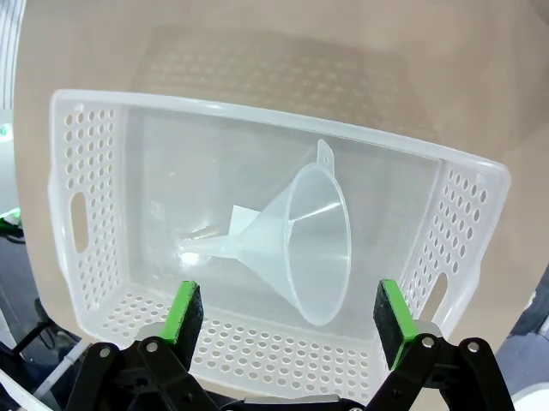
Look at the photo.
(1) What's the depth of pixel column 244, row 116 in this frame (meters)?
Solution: It's 0.154 meters away.
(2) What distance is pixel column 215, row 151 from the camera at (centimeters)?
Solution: 23.8 centimeters or so.
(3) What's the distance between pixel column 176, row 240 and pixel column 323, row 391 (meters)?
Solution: 0.187 meters or so.
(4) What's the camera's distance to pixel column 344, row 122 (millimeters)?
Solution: Roughly 215 millimeters from the viewpoint.
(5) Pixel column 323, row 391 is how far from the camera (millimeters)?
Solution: Roughly 230 millimeters.
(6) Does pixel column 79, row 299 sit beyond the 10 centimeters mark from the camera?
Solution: Yes.
